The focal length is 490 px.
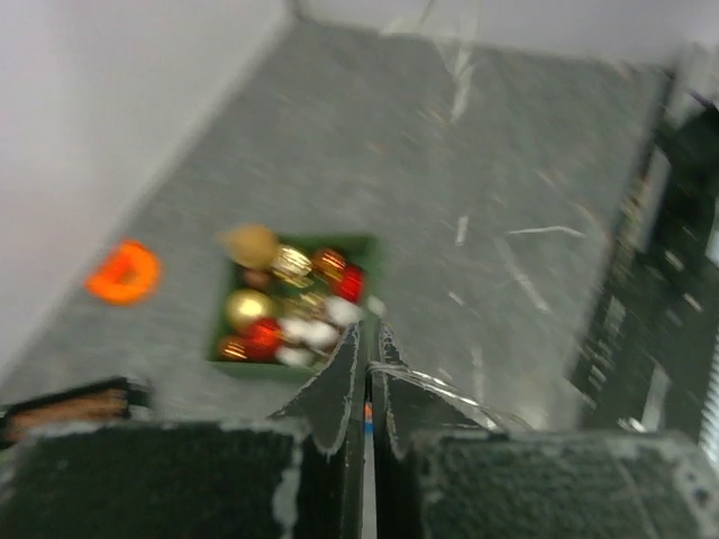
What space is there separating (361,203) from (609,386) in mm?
403

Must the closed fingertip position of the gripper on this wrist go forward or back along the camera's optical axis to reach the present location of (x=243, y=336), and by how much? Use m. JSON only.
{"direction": "forward", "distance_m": 0.444}

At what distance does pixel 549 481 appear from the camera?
0.03 meters

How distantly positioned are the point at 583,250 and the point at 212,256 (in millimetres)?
515

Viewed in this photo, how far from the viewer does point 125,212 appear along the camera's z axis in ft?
2.65

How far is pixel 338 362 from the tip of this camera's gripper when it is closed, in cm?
4.2

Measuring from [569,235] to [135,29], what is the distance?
690 millimetres

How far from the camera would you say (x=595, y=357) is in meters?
0.54

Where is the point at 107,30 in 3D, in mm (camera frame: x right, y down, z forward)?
(-356, -338, 697)

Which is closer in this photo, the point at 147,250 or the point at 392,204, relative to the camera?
the point at 392,204

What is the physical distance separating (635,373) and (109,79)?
801 mm

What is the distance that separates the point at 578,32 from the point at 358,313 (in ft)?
2.01

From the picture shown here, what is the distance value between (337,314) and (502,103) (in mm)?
438

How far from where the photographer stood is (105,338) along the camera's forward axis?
0.70 metres

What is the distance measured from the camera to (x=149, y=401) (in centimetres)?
63.5

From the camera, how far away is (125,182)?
0.79 meters

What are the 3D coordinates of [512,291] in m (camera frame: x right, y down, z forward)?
(0.191, 0.027, 0.598)

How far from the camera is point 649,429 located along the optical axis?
0.49 meters

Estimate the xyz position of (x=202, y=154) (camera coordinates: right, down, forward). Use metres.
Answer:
(-0.267, -0.197, 0.841)

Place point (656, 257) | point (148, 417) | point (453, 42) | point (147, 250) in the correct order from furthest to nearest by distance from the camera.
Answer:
point (453, 42)
point (147, 250)
point (148, 417)
point (656, 257)

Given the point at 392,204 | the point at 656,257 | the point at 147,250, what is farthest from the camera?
the point at 147,250

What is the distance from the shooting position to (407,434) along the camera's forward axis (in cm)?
7.0

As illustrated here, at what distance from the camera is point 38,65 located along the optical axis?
25.12 inches

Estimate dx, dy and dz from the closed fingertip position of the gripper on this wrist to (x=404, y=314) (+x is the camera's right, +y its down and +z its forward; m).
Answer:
(0.055, 0.039, 0.466)

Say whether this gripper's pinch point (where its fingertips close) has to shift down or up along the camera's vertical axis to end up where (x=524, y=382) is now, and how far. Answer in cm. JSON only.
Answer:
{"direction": "down", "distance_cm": 10.9}

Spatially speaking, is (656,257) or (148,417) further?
(148,417)
